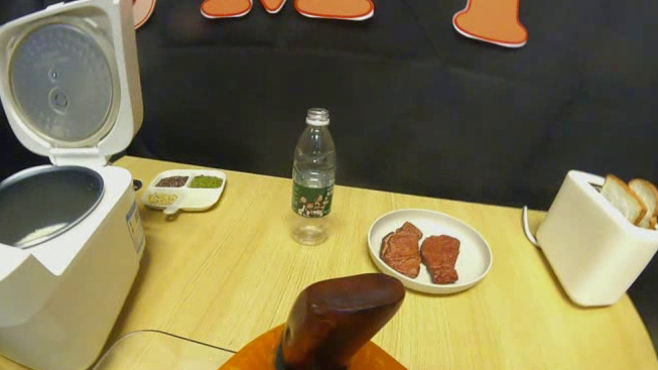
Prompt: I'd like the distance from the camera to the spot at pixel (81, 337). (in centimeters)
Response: Maybe 20.2 centimeters.

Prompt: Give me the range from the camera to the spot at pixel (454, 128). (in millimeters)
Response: Its depth is about 649 millimeters.

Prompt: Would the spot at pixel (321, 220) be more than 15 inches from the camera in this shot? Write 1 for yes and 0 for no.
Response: 1

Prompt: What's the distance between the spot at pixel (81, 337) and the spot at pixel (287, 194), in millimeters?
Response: Approximately 499 millimeters.

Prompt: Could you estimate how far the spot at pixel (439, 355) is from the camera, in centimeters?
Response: The camera is 31.0 centimeters from the spot at pixel (439, 355).

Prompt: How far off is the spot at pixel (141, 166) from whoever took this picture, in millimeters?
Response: 744 millimeters.

